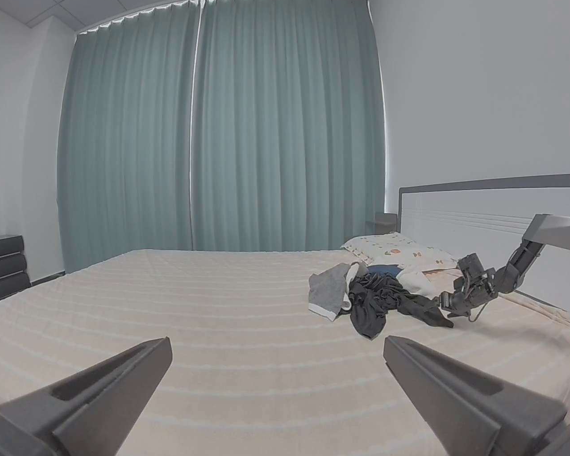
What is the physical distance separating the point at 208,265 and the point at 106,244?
152.3 cm

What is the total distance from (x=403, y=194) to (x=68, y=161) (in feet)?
10.452

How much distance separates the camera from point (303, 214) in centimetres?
197.1

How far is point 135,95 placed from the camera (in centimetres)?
177.6

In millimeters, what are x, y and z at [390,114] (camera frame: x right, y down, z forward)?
(900, -958, 1764)

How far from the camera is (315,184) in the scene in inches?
76.68

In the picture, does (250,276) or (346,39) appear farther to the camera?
(346,39)

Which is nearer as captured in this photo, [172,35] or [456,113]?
[456,113]

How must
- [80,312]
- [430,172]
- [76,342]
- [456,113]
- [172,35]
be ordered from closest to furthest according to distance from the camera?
[76,342] → [80,312] → [456,113] → [430,172] → [172,35]

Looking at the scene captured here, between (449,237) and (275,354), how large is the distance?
43.61 inches

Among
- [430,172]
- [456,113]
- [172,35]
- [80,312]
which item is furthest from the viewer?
[172,35]

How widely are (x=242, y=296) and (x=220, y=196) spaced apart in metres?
1.275

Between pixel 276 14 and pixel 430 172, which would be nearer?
pixel 430 172

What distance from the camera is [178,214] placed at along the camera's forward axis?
1921 millimetres

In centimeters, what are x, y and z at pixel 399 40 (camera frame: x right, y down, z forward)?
(90.9, -146.1, 140.5)

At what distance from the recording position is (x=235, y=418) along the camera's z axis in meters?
0.311

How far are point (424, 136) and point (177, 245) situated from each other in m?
2.111

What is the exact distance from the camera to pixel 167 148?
185.4 centimetres

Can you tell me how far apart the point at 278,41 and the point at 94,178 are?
2.199m

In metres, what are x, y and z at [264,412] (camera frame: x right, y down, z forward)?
(-0.031, 0.313, 0.328)

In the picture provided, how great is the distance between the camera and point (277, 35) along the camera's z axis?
1762 millimetres

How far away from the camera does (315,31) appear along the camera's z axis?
1.766m

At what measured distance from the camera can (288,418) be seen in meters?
0.316
